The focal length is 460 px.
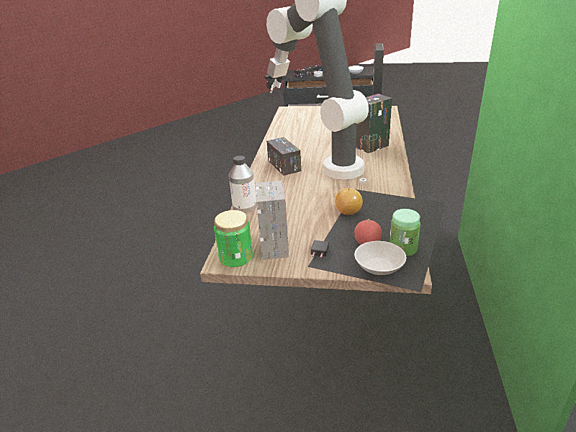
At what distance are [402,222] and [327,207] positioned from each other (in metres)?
0.294

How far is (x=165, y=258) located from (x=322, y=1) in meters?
1.470

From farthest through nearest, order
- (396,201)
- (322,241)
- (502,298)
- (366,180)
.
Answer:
(502,298) > (366,180) > (396,201) > (322,241)

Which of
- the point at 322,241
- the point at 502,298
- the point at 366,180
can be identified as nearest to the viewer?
the point at 322,241

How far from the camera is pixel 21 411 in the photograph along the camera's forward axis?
5.049 feet

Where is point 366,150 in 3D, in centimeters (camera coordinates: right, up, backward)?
(26.8, 22.4, -155.3)

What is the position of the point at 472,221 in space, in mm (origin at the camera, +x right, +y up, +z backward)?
(804, -23, -1992)

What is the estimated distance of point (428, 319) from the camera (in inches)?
71.09

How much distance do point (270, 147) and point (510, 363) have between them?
3.407 feet

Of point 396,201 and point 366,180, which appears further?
point 366,180

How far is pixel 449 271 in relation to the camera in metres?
2.046

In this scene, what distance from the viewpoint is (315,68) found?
9.160 feet

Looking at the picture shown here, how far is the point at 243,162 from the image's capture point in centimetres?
120.4

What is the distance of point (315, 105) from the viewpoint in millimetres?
2852

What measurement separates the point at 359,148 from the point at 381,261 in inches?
25.25

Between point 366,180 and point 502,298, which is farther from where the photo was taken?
point 502,298

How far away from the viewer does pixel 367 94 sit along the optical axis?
2.623 m

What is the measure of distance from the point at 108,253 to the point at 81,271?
0.165 meters

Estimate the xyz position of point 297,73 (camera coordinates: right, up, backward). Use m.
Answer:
(0.058, 0.854, -2.733)

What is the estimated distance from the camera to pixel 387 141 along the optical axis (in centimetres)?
158.5

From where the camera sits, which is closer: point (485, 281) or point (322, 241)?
point (322, 241)

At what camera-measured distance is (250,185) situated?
122.7 centimetres

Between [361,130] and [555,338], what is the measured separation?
32.63 inches
